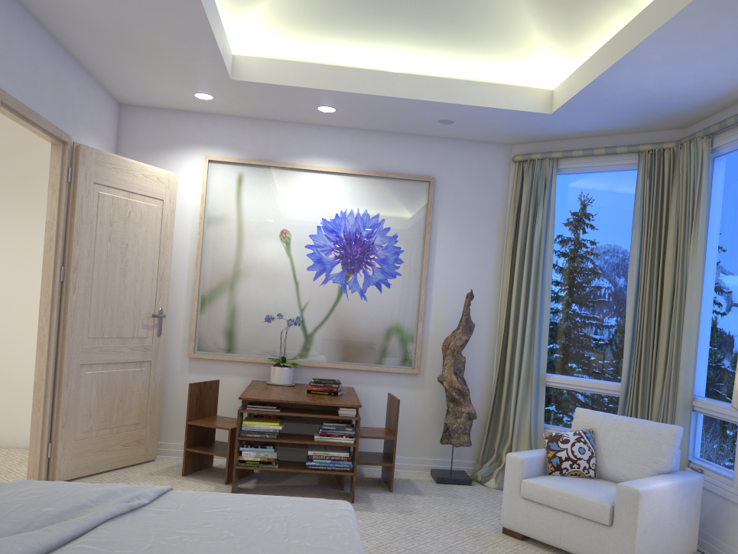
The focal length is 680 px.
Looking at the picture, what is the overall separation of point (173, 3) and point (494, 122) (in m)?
2.27

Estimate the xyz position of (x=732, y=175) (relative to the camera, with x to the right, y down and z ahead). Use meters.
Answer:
(2.11, -0.59, 3.96)

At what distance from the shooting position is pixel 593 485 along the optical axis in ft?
11.4

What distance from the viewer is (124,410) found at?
4.42 meters

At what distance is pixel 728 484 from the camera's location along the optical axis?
356cm

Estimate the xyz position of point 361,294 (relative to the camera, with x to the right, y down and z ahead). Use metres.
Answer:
(-0.06, 0.13, 5.01)

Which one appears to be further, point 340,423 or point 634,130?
point 634,130

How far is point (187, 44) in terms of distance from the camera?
3.66 metres

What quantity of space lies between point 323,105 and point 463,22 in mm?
1041

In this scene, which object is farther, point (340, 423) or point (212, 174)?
point (212, 174)

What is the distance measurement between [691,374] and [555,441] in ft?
3.15

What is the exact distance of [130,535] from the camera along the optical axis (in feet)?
5.92

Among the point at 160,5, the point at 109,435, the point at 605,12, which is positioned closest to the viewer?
the point at 160,5

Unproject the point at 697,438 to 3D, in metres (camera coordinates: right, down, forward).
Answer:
(1.92, 0.94, 3.90)

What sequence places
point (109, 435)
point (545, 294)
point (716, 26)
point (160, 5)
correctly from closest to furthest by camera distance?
point (716, 26) → point (160, 5) → point (109, 435) → point (545, 294)

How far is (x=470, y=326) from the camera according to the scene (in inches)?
191

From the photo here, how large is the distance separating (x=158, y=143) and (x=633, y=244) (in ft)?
11.1

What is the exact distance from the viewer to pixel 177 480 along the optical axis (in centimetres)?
426

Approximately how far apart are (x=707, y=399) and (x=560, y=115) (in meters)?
1.94

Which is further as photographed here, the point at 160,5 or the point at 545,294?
the point at 545,294

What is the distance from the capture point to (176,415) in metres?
4.88

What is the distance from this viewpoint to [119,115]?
493cm

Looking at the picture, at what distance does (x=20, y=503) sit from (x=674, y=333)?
12.1 feet
